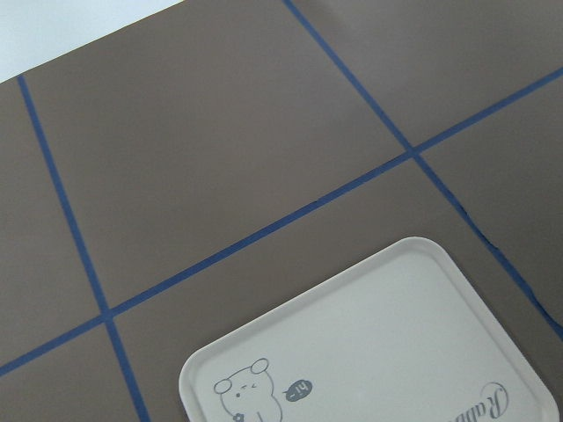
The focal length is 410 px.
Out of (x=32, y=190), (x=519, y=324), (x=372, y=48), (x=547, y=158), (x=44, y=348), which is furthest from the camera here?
(x=372, y=48)

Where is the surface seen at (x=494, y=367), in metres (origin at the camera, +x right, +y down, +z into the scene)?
(0.204, 0.148, 0.391)

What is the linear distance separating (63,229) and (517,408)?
0.517 meters

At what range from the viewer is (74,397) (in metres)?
0.414

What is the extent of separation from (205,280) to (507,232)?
13.14 inches

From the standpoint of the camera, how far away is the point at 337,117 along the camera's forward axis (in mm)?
520

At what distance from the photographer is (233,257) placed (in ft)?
1.506

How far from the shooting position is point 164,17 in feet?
2.019

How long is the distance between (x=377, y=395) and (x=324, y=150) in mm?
278

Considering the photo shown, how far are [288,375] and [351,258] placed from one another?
13.8 centimetres

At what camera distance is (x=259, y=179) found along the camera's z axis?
495mm

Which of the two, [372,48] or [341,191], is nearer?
[341,191]

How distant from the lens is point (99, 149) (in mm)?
530

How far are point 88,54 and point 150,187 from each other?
25.3cm

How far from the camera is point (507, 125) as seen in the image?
49.6 cm

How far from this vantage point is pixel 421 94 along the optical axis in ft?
1.716

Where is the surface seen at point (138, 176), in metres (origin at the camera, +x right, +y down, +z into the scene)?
(-0.179, -0.046, 0.510)

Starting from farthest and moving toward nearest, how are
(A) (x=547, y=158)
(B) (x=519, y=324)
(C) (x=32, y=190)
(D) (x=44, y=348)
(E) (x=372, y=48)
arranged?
(E) (x=372, y=48) → (C) (x=32, y=190) → (A) (x=547, y=158) → (D) (x=44, y=348) → (B) (x=519, y=324)

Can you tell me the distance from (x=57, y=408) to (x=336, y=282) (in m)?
0.311

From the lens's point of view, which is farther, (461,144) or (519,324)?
(461,144)

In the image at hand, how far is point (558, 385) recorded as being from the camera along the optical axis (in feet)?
1.252

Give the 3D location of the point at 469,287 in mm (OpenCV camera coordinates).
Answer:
(192, 76, 420)

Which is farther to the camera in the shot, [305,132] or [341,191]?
[305,132]
